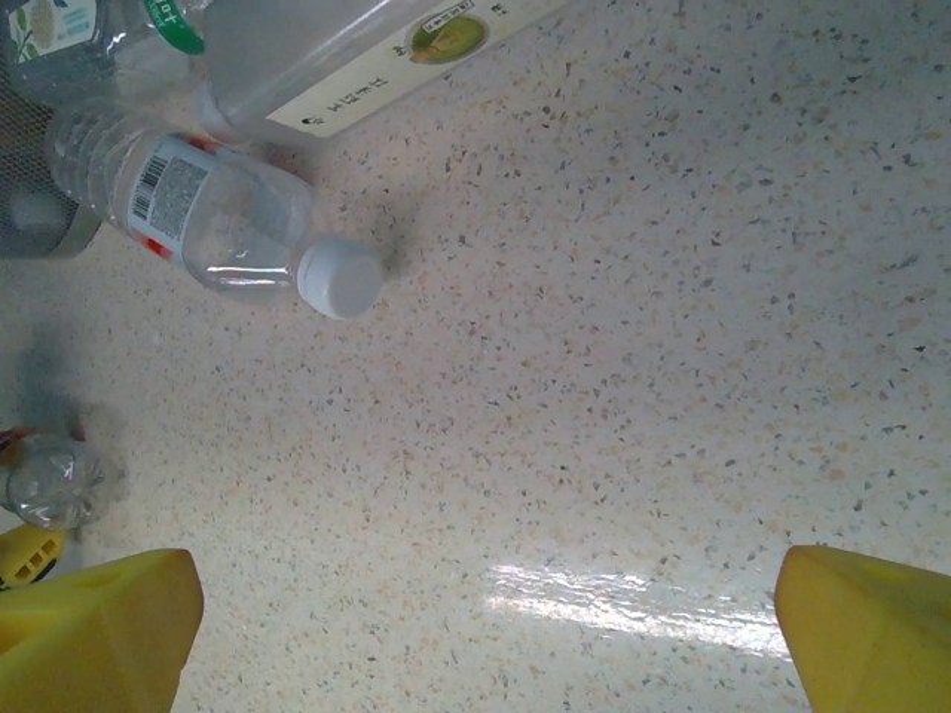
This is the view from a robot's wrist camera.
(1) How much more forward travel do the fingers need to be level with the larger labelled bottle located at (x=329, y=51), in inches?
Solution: Around 6.3 in to go.
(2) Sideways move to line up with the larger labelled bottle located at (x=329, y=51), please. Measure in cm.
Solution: It's 5.4 cm left.
